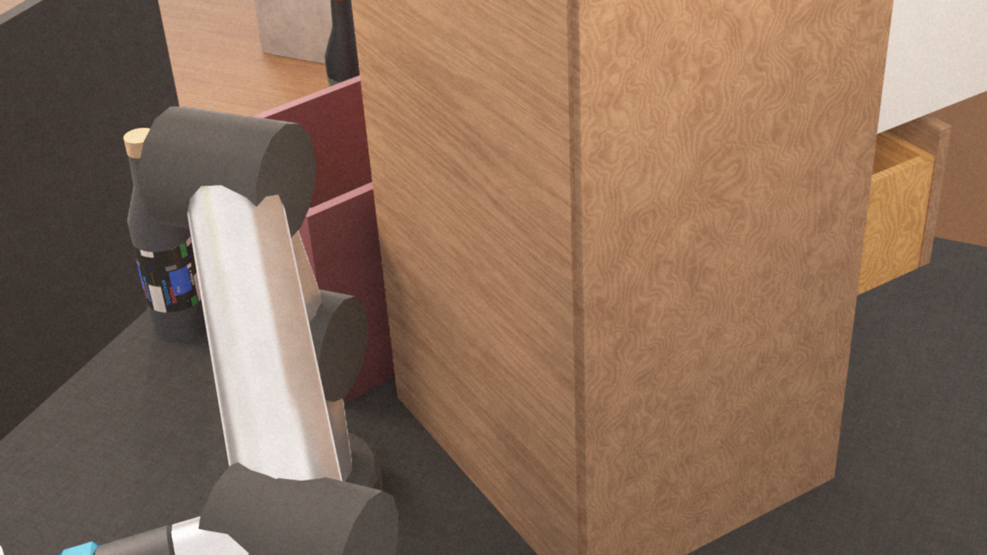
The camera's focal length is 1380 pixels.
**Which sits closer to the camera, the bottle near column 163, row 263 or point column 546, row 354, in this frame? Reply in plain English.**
Point column 546, row 354.

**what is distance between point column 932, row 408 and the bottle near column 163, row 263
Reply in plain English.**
Somewhere around 0.76 meters.

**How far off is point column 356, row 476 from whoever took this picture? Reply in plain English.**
I'd estimate 1.21 meters.

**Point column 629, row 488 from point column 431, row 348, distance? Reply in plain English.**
Estimated: 0.24 meters.

